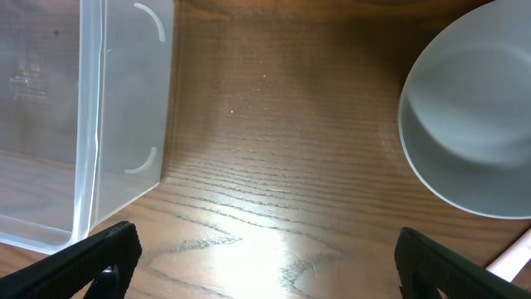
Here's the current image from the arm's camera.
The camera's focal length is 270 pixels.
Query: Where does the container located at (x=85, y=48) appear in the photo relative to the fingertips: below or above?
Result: above
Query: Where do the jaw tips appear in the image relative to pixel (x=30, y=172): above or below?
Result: below
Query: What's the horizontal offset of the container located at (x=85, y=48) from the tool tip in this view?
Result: 3.8 in left
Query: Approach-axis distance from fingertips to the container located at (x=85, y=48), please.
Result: 3.2 in
